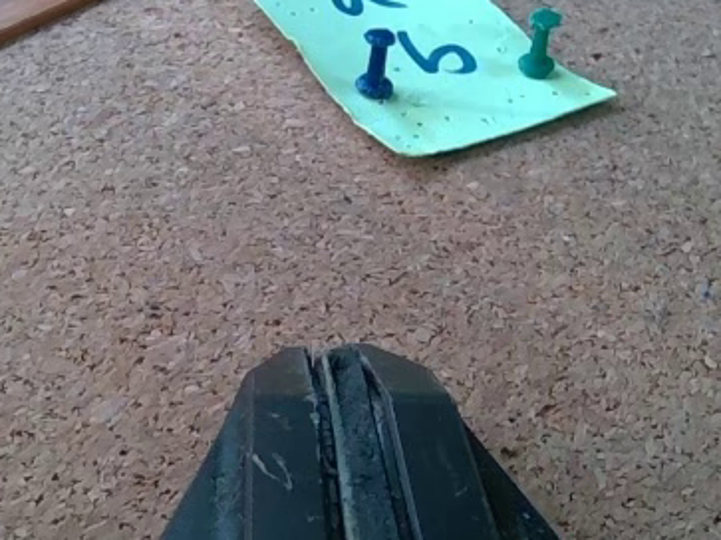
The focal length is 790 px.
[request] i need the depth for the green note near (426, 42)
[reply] approximately 17.9cm
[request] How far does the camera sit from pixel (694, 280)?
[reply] approximately 13.4cm
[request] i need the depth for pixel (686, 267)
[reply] approximately 13.6cm
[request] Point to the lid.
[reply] no lid in this image
